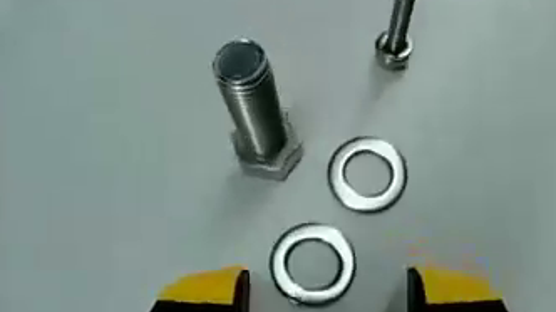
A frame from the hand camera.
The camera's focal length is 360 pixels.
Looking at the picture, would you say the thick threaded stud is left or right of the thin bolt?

left

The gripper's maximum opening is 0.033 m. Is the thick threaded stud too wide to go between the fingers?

No

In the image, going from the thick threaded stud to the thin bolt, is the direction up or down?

up

